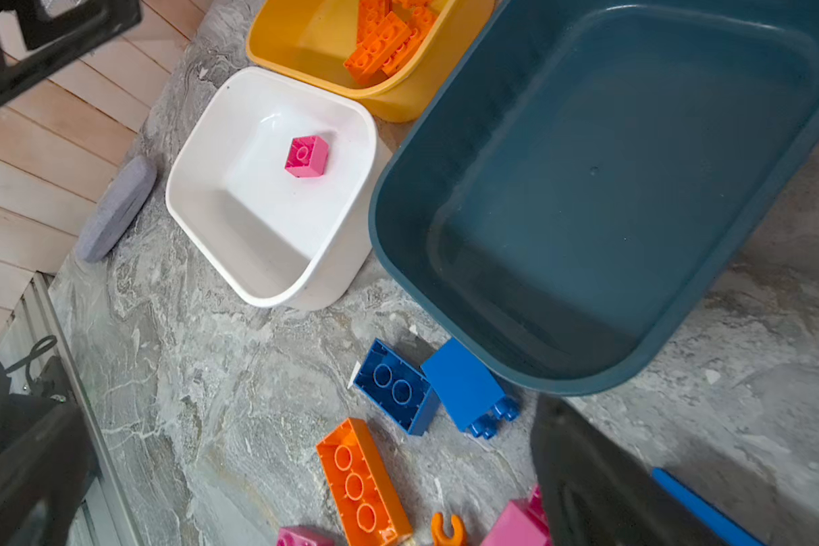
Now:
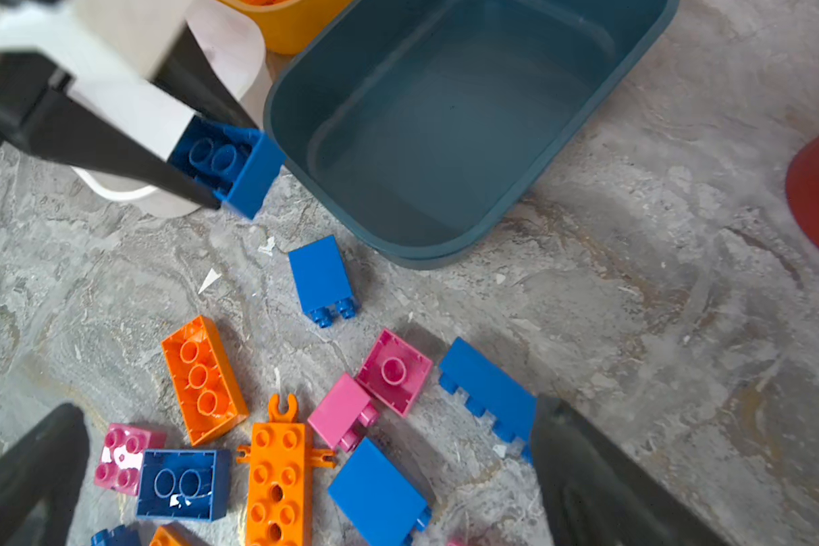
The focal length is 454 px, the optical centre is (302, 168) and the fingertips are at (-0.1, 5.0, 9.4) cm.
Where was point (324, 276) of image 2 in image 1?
[468, 382]
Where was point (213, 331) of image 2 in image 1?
[364, 434]
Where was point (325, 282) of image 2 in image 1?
[470, 390]
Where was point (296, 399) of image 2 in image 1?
[462, 520]
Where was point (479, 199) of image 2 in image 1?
[650, 289]
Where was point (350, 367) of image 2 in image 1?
[521, 485]
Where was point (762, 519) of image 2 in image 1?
out of view
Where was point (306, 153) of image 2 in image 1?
[425, 244]
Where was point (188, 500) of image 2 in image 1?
out of view
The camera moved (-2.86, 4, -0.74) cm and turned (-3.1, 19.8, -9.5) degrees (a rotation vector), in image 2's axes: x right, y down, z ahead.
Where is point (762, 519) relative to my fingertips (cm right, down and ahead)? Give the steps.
Same point in image 1: out of view, so can't triangulate
Depth by eye ~ 20.2 cm
Right of the camera ~ 20.6 cm
Down from the camera ~ 14.6 cm
Offset = (right, down, depth) - fingertips = (20.6, 14.6, 20.2) - (-0.1, 5.0, 9.4) = (20.7, 9.6, 10.8) cm
Between the fingers? no
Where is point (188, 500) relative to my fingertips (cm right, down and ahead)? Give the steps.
Same point in image 1: out of view, so can't triangulate
Depth by eye ~ 26.0 cm
Right of the camera ~ -6.5 cm
Down from the camera ~ 17.8 cm
Offset = (right, down, depth) - fingertips = (-6.5, 17.8, 26.0) - (-0.1, 5.0, 9.4) = (-6.4, 12.8, 16.6) cm
Between the fingers? no
